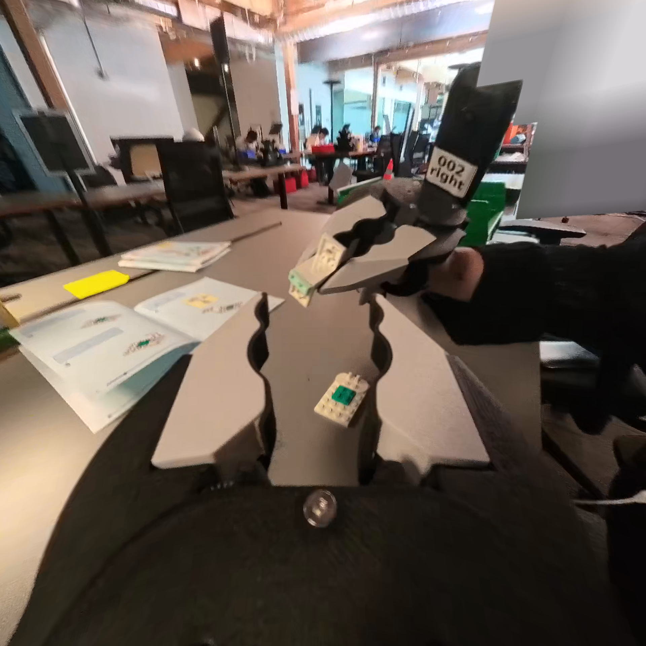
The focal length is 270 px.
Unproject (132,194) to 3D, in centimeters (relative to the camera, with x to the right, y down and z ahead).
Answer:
(-139.5, -93.9, 198.7)

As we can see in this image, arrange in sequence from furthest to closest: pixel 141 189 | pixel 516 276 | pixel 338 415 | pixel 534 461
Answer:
pixel 141 189, pixel 516 276, pixel 338 415, pixel 534 461

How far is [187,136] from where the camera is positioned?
269.5cm

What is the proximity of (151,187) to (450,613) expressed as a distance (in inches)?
115.74

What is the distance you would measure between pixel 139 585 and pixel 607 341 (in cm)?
37.4

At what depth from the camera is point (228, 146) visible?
4.714m

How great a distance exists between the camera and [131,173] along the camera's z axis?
221.1cm

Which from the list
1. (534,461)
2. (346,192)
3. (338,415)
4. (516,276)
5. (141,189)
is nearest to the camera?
(534,461)

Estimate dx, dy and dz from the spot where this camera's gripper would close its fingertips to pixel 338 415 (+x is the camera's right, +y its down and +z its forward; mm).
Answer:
(13, 92, 72)

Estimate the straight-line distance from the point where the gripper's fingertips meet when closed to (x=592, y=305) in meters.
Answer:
0.266

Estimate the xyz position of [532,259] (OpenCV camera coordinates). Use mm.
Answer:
(208, -63, 269)

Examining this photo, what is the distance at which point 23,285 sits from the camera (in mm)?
472

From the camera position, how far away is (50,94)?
3.379m

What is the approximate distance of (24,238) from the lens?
363.2 cm

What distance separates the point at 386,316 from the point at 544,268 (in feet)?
0.812

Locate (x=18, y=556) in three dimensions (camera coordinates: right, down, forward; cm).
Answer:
(-17.7, 13.5, 15.7)

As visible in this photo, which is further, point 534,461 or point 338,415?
point 338,415

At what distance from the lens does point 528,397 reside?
0.237 meters

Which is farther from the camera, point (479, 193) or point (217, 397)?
point (479, 193)

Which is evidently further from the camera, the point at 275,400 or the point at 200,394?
the point at 275,400

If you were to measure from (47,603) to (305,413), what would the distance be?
0.639 ft

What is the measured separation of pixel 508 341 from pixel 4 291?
75.1 cm

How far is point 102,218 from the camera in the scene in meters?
3.948

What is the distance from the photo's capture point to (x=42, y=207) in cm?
163.9

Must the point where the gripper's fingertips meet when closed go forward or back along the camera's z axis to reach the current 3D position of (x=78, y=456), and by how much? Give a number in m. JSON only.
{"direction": "forward", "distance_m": 0.055}

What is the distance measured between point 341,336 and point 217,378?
0.243 metres

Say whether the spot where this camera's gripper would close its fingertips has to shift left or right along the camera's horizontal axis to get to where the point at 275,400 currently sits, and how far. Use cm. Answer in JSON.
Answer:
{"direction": "left", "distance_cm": 4.3}
